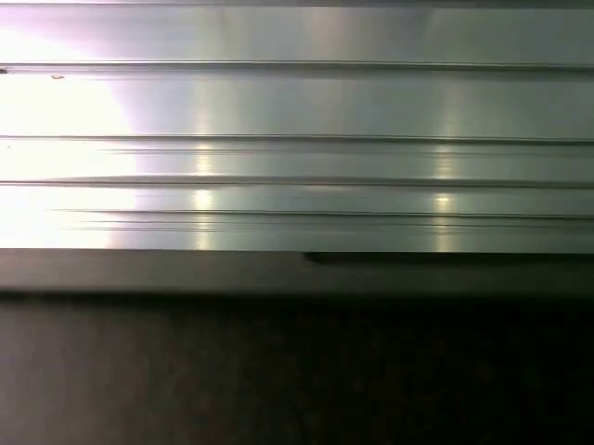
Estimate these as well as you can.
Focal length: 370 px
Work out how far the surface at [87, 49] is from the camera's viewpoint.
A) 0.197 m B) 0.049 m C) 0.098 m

A) 0.197 m

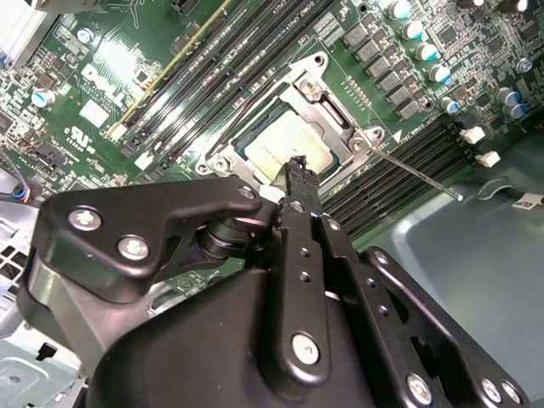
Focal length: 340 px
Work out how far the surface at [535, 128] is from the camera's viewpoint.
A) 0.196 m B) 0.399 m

A) 0.196 m

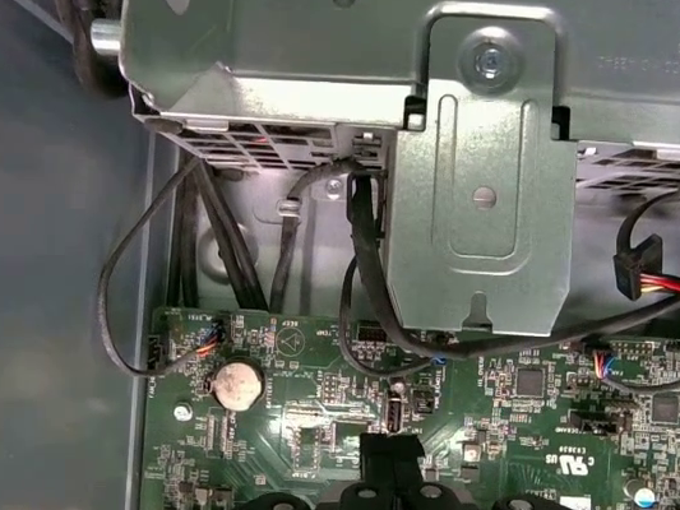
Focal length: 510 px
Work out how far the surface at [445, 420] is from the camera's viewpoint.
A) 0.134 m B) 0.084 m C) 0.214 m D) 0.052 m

C) 0.214 m

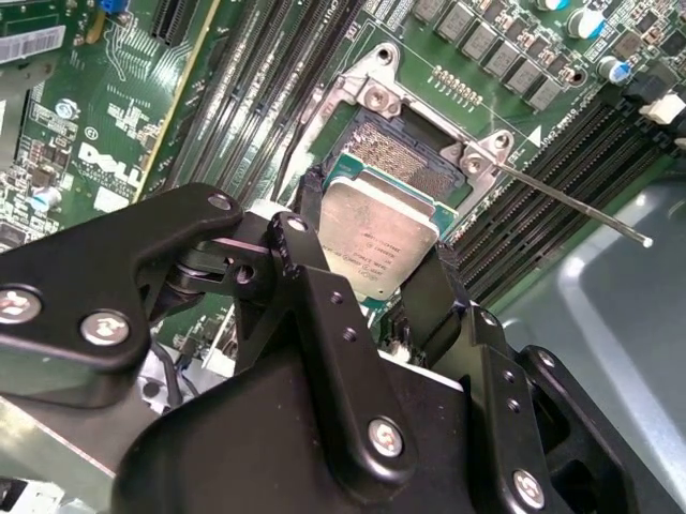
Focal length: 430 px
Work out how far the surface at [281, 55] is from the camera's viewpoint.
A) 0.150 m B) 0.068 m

A) 0.150 m

